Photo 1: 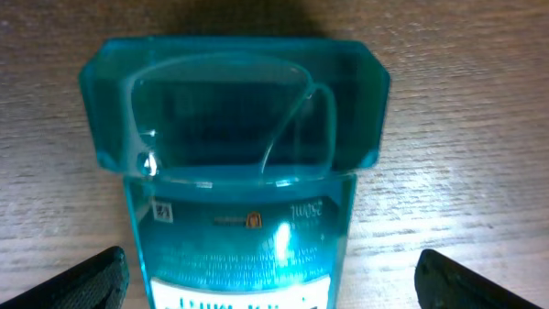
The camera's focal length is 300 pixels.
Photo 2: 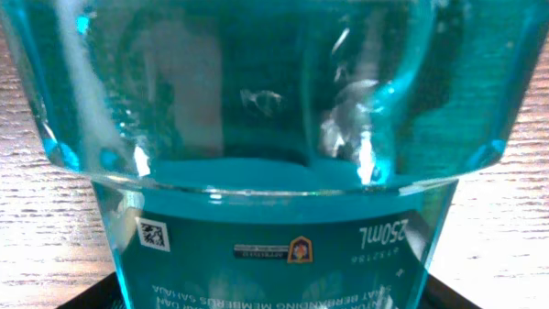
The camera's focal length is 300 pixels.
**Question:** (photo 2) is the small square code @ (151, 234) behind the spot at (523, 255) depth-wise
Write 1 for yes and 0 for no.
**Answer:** 0

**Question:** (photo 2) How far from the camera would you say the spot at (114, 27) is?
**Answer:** Depth: 2.3 inches.

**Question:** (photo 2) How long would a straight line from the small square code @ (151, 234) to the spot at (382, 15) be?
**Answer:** Straight line: 2.5 inches.

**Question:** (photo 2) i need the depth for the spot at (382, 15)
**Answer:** Roughly 2.4 inches.

